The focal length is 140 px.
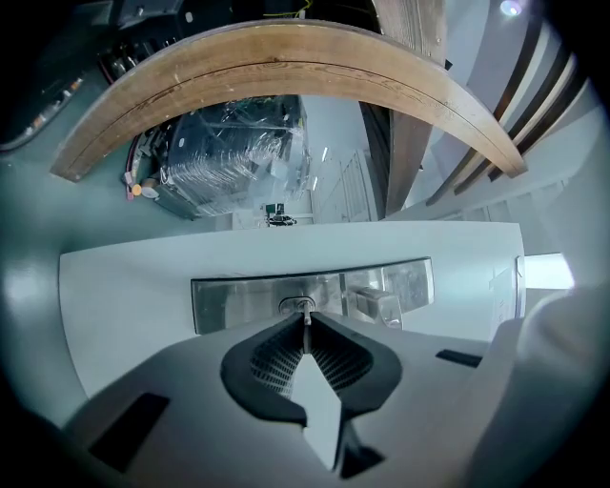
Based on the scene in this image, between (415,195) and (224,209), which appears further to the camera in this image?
(415,195)

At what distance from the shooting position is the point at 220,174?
66.4 cm

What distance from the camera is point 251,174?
2.306 ft

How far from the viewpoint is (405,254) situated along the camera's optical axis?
0.188 meters

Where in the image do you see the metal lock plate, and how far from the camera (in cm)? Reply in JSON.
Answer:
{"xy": [237, 301], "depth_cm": 15.3}

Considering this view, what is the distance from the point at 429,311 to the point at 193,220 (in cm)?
168.3

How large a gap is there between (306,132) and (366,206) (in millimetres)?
2253

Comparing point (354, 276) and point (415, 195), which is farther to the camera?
point (415, 195)

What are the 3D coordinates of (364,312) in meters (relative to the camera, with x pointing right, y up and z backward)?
(0.065, -0.075, -0.143)

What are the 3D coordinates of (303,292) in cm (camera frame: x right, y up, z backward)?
(-0.2, -5.6, -16.1)

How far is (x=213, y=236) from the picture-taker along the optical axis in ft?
0.555

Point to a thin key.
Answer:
[306,329]

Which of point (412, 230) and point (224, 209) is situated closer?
point (412, 230)

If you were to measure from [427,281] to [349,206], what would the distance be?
3.429 metres

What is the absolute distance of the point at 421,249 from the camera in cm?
19.3

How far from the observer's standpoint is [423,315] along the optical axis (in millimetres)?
176

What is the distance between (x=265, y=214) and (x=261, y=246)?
4.401 m

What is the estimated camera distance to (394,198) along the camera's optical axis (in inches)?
50.84

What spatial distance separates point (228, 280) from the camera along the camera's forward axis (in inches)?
6.15

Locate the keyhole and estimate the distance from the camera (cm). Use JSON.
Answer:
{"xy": [298, 306], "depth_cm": 15.6}
